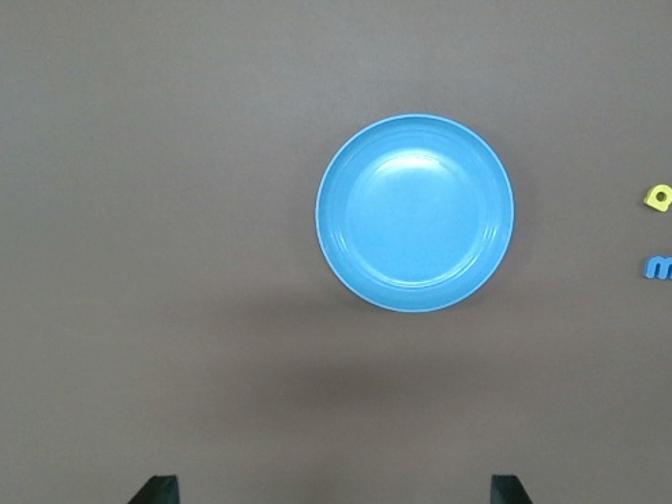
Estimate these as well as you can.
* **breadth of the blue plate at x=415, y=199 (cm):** 19.6
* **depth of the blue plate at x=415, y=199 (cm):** 53.8
